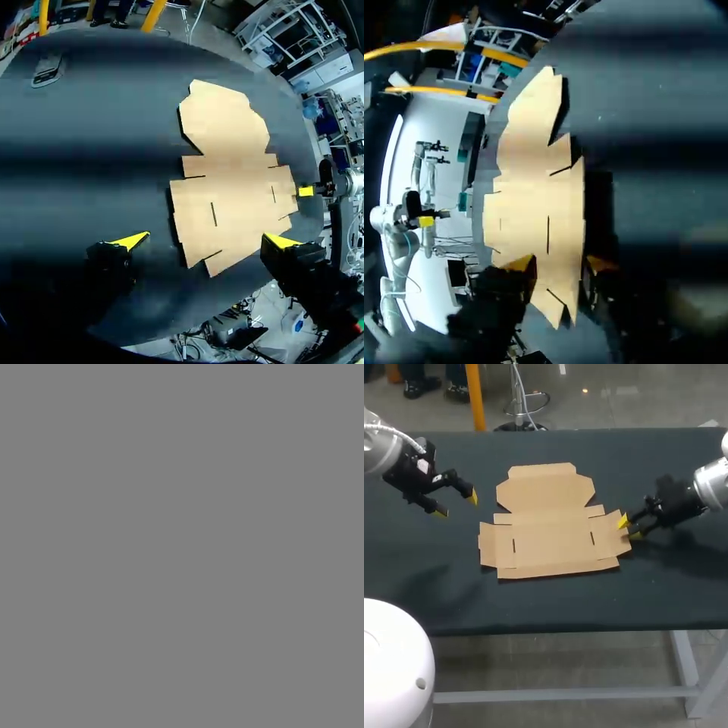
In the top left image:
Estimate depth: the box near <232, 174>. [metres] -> about 0.306 m
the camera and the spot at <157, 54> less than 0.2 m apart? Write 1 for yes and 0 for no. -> 0
